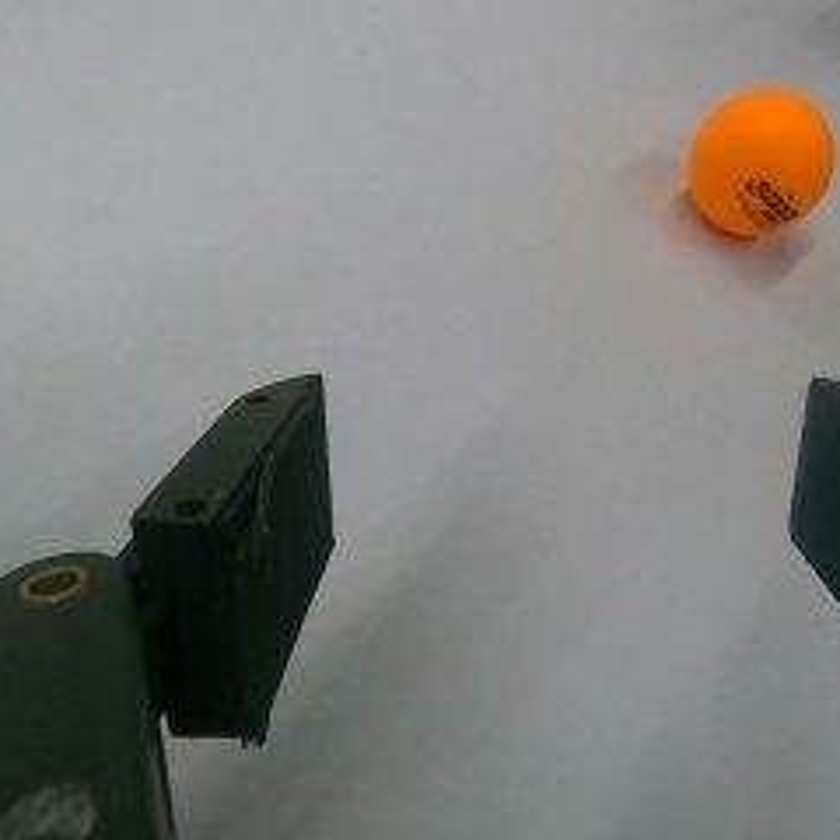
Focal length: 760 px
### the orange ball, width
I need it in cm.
I'd say 3.9 cm.

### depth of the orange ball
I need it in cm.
20.3 cm from the camera.

